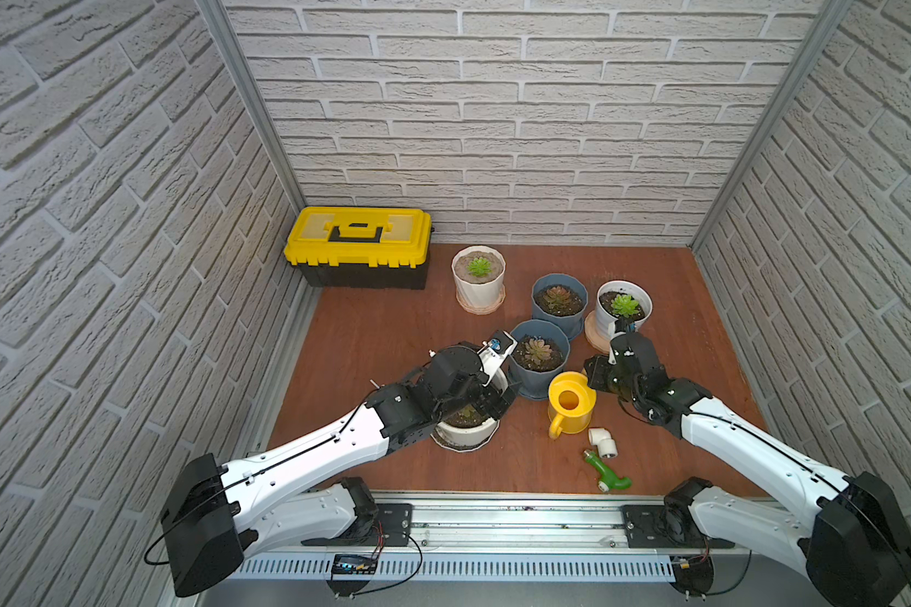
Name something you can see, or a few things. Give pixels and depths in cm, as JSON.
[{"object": "yellow watering can", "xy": [569, 407], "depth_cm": 78.8}, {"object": "large white pot succulent", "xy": [464, 430], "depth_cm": 73.4}, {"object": "green pipe fitting", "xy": [609, 479], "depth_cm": 80.1}, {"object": "yellow black toolbox", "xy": [388, 248], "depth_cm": 102.4}, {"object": "aluminium rail frame", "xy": [558, 539], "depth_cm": 75.7}, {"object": "white pipe elbow fitting", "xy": [606, 445], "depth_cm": 82.6}]
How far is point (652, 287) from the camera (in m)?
1.135
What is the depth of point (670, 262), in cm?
120.3
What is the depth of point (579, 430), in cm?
86.4
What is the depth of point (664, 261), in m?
1.202
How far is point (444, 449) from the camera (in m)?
0.841
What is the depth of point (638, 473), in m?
0.821
